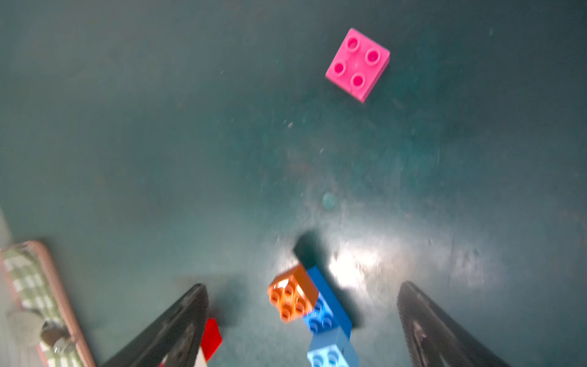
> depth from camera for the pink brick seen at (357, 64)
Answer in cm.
~14.6 centimeters
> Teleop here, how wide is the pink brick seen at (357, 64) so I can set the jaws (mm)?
~35 millimeters
